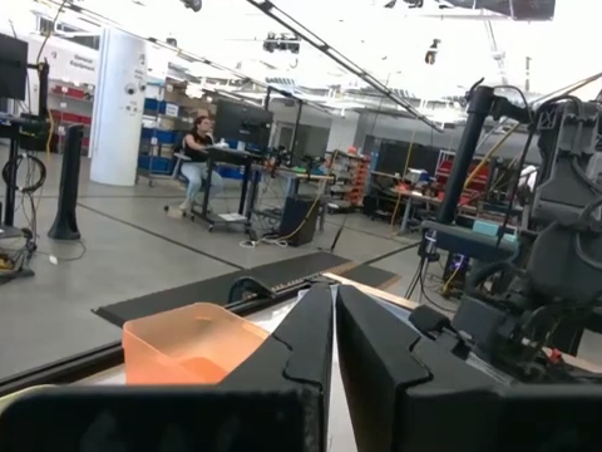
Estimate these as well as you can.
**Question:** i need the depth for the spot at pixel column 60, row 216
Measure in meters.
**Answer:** 3.50 m.

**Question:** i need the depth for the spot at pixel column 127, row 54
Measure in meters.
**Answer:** 5.36 m.

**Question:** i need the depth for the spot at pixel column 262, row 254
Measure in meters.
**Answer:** 4.23 m.

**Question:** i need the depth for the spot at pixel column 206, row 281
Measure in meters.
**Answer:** 3.20 m.

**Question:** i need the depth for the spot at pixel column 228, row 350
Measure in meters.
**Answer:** 0.49 m.

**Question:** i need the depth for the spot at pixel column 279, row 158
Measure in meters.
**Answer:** 5.49 m.

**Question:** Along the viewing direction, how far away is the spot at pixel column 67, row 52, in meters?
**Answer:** 5.43 m.

